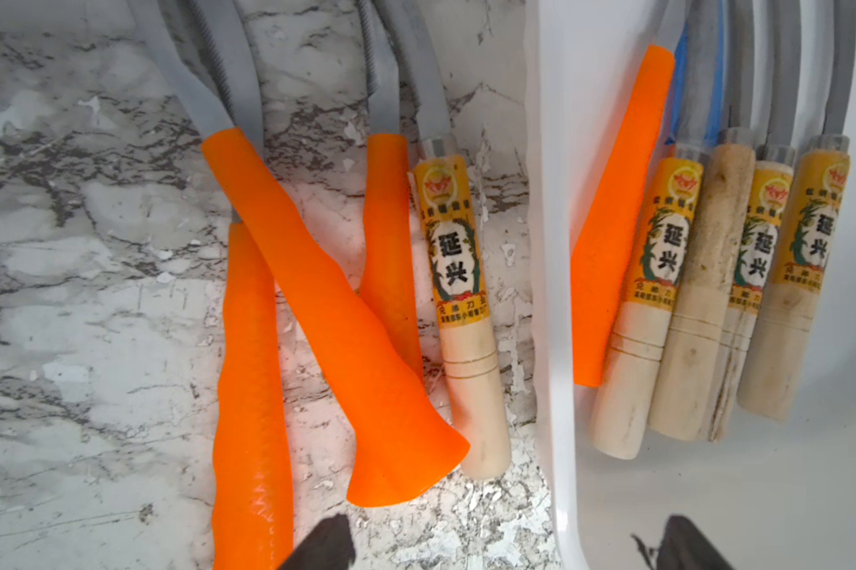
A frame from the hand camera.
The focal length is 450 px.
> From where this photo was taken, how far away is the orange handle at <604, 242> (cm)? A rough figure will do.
Around 20 cm.
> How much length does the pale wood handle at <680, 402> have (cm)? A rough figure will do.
Estimated 13 cm.
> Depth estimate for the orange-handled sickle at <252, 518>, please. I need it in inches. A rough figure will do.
That's 7 in.
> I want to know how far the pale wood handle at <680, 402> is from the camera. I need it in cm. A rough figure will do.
20 cm, roughly.
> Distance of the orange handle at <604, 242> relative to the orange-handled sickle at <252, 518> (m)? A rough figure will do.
Estimated: 0.18 m.
